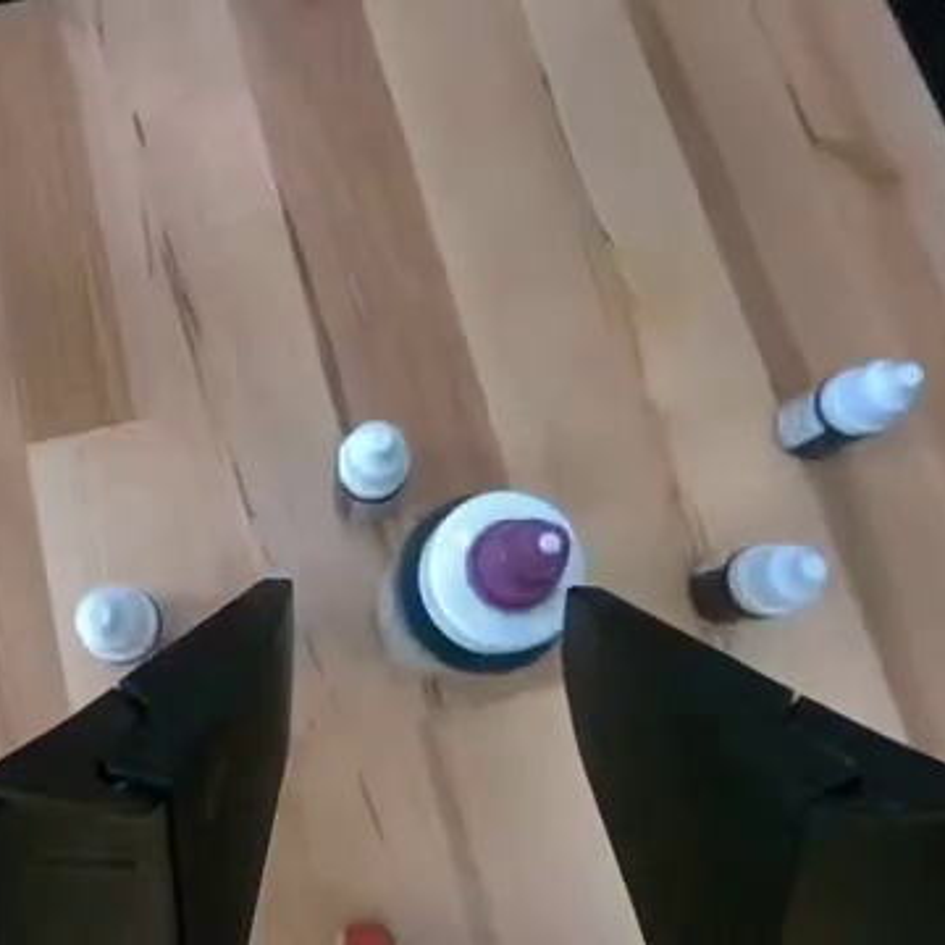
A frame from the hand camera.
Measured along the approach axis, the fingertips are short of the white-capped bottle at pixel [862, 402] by 4.6 inches.
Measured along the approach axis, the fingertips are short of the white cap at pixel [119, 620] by 2.8 inches.
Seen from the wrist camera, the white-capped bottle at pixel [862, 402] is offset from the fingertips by 4.6 inches to the right.
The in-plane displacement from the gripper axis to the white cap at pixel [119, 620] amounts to 2.6 inches to the left and 1.5 inches down.
